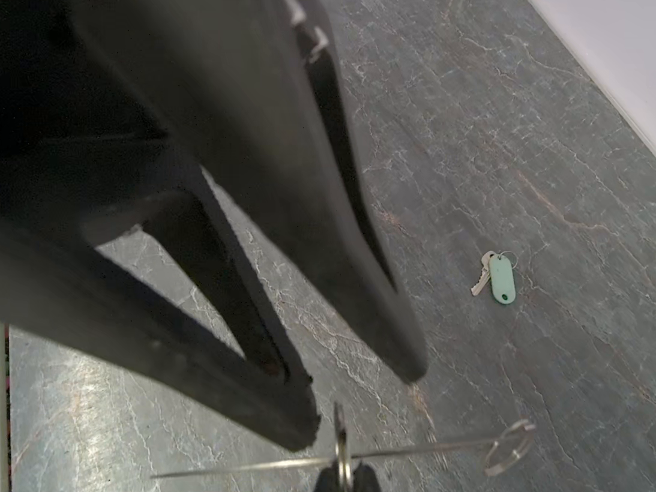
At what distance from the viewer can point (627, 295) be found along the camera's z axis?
0.40 m

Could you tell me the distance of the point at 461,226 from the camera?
0.42 m

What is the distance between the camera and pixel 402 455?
1.004ft

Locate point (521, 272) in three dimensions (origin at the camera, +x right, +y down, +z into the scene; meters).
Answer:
(0.194, 0.025, 0.397)

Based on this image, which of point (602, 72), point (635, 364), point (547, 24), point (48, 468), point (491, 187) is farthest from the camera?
point (547, 24)

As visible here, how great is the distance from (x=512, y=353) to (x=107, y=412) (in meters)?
0.34

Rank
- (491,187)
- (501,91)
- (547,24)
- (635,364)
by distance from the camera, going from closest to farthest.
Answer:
1. (635,364)
2. (491,187)
3. (501,91)
4. (547,24)

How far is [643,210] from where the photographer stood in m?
0.45

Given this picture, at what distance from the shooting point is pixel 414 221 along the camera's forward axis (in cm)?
41.3

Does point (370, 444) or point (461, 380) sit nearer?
point (370, 444)

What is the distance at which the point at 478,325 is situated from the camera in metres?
0.36

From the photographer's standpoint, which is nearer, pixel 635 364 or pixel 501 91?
pixel 635 364

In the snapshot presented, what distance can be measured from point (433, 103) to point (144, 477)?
462 millimetres

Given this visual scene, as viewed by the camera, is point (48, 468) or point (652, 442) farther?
point (652, 442)

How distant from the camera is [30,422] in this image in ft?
0.97

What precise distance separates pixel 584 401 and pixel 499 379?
77 millimetres

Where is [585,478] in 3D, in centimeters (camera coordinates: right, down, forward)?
(20.8, 17.5, 31.1)

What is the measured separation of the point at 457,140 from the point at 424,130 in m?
0.04

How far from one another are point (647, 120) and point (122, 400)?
0.66m

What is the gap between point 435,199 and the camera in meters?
0.43

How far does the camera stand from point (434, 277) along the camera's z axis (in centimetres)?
38.5

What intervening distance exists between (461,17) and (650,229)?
0.36 meters

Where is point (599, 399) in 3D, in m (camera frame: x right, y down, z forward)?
(0.240, 0.126, 0.343)
